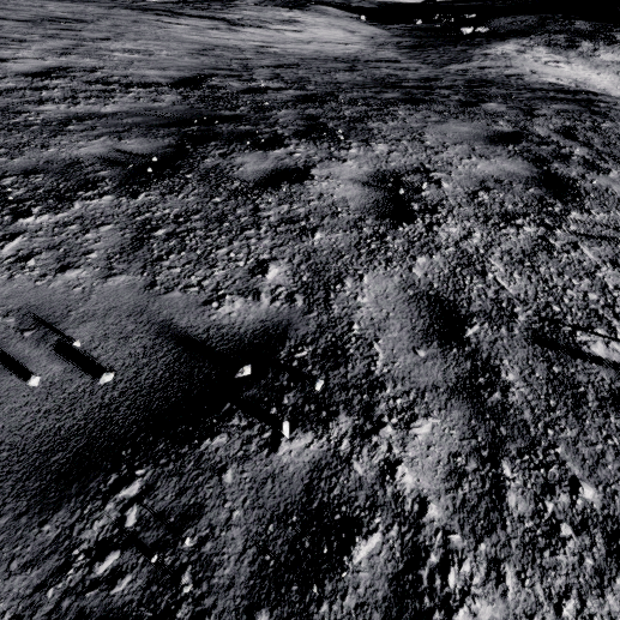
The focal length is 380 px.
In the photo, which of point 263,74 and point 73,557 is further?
point 263,74

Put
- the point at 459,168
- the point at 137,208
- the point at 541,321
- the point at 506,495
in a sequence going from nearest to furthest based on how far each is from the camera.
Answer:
the point at 506,495
the point at 541,321
the point at 137,208
the point at 459,168

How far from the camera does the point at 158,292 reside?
2.09m

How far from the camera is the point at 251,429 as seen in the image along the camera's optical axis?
1.57m

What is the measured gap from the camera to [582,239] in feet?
11.0

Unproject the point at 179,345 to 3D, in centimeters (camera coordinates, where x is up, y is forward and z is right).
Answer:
(-17, 183, -64)

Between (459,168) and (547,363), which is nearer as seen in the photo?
(547,363)

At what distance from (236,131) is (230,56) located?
7024mm

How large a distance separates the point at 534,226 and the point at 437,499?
278 cm

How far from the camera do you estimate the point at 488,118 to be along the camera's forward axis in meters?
6.44

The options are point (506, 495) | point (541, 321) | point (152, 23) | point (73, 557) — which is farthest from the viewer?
point (152, 23)

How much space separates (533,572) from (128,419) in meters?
1.53

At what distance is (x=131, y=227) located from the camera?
2538 mm

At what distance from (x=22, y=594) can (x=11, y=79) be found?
644cm

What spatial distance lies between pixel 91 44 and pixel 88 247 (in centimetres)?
804

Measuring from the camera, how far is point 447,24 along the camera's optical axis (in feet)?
93.7

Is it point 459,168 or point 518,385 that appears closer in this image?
point 518,385

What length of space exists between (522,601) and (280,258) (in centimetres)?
192

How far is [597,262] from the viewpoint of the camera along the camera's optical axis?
308cm

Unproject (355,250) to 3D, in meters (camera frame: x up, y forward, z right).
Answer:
(0.42, 2.67, 0.31)

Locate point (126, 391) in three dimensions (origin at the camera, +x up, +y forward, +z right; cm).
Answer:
(-35, 161, -79)

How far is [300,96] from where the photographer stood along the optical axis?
6.52 meters

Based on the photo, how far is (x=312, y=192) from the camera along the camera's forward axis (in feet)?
10.7
